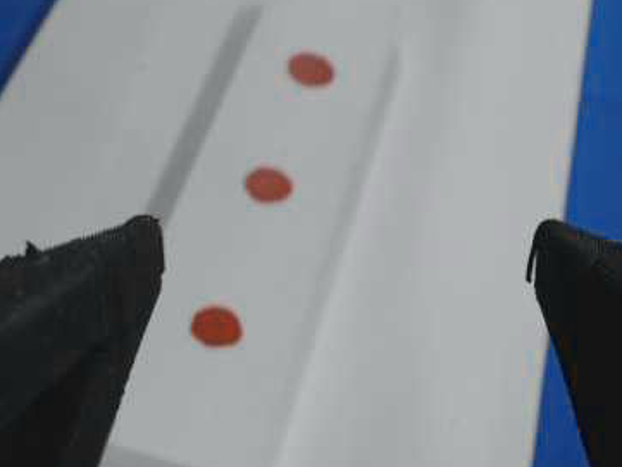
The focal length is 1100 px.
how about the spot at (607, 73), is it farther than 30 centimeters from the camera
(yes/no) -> Yes.
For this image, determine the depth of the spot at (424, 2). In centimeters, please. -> 48 centimeters.
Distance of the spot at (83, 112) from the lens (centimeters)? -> 42 centimeters.
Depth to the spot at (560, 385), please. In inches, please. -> 15 inches.
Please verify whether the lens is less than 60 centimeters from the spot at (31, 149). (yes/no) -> Yes.
